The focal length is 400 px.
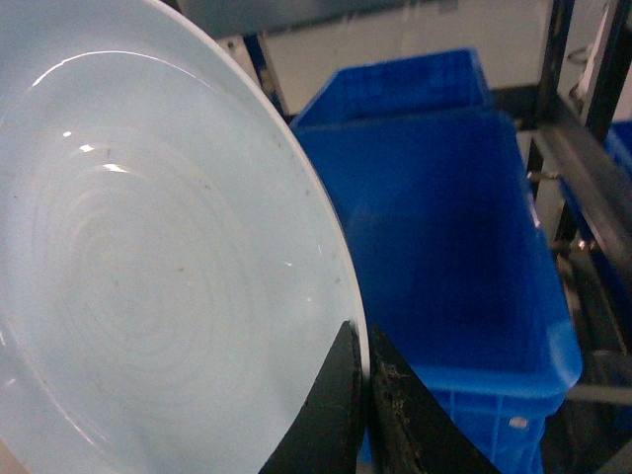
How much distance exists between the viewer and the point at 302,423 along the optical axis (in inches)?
2.64

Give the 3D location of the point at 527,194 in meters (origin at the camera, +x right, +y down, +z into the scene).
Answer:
(0.194, -0.051, 0.367)

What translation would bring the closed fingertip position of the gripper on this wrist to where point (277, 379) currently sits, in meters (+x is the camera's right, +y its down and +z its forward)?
(-0.021, 0.015, 0.013)

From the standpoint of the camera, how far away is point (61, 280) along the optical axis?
144 millimetres

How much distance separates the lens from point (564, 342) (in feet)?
0.784

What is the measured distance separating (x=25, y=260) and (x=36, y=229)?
0.015 metres

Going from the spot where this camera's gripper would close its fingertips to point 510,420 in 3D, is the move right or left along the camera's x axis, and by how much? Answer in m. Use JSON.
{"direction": "right", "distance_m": 0.112}

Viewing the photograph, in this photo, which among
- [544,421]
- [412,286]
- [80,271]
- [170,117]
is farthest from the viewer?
[412,286]

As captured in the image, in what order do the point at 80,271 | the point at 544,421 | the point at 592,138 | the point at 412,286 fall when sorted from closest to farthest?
the point at 80,271 < the point at 544,421 < the point at 412,286 < the point at 592,138

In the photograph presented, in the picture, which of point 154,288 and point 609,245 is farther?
point 609,245

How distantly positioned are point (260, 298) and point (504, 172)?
446 millimetres

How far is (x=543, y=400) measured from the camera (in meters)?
0.232

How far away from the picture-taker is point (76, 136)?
12.4 centimetres

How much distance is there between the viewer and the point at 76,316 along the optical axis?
0.148 metres

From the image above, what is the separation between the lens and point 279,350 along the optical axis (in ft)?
0.370

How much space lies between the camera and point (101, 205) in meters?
0.127

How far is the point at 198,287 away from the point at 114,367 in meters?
0.060

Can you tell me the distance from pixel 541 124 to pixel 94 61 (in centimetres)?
101.5

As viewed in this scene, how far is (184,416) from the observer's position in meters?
0.137

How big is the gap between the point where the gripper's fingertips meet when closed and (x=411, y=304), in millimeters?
451

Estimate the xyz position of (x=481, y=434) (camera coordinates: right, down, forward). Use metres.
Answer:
(0.108, 0.125, 0.263)

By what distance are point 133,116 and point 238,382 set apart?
85mm

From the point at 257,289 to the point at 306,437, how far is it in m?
0.054

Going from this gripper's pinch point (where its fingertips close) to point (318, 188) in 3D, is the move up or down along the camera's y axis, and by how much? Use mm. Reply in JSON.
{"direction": "up", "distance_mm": 35}

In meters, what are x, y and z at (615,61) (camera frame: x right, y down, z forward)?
(0.615, -0.390, 0.814)

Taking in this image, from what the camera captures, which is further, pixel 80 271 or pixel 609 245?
pixel 609 245

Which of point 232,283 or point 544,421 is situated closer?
point 232,283
